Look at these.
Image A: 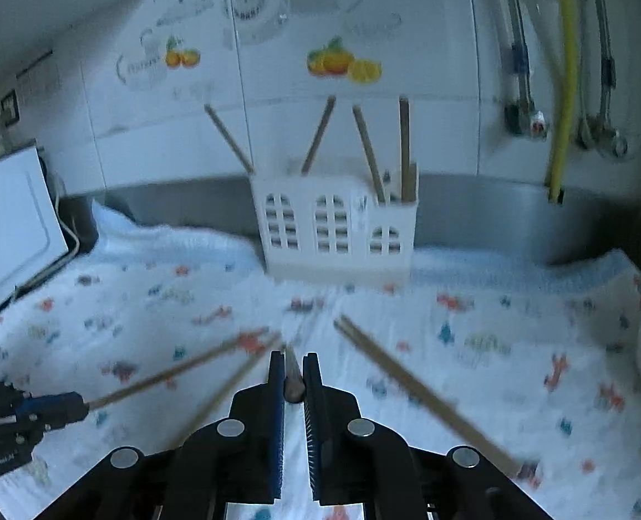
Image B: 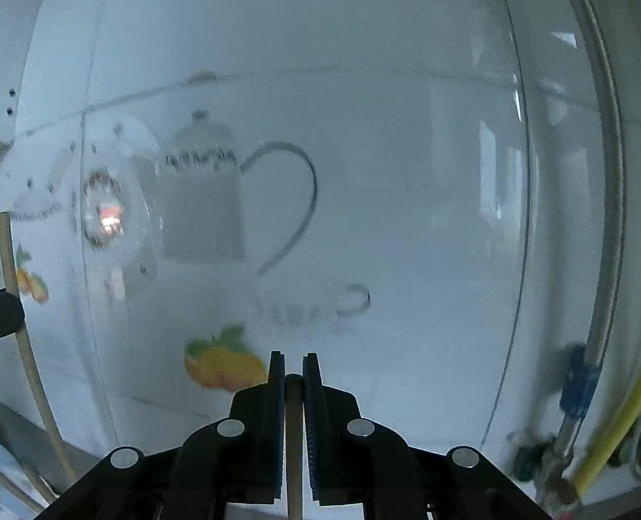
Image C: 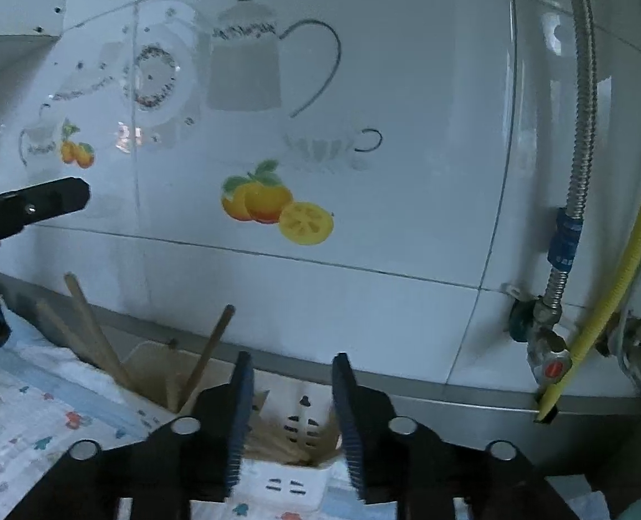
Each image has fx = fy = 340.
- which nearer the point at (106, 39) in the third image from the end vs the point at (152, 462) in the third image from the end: point at (152, 462) in the third image from the end
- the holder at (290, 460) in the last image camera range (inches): 8.9
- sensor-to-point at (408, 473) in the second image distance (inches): 2.4
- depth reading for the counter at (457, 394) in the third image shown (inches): 11.8
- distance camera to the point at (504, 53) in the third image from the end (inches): 13.5
